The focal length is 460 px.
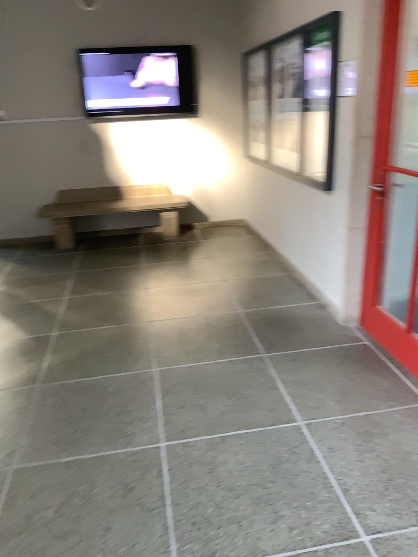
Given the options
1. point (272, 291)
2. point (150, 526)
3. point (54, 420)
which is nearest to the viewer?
point (150, 526)

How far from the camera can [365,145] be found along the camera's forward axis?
2.72m

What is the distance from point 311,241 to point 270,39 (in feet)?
6.44

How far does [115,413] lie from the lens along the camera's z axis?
8.05ft

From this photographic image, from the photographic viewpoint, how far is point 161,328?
132 inches

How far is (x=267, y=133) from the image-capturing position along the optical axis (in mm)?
4535

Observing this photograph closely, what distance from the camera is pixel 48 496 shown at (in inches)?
76.9

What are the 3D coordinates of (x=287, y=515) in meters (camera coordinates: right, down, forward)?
(0.30, 0.93, 1.80)

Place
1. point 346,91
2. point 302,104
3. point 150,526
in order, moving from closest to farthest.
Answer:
point 150,526, point 346,91, point 302,104

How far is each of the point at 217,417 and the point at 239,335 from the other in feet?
2.95

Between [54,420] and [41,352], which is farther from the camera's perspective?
[41,352]

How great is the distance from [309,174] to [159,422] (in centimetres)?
222

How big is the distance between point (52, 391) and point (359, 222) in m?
2.11

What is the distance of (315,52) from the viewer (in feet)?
10.7

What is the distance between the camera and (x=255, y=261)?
463 centimetres

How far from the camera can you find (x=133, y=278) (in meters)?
4.34

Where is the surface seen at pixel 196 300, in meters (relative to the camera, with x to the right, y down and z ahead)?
(-0.11, 0.19, 3.80)

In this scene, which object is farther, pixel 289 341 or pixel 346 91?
pixel 289 341

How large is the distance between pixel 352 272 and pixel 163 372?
1401 millimetres

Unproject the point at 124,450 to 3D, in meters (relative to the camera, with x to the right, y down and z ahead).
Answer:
(-0.40, 0.82, 2.19)

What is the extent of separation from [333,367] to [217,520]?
126 centimetres

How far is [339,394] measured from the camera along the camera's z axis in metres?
2.51

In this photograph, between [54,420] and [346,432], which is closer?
[346,432]
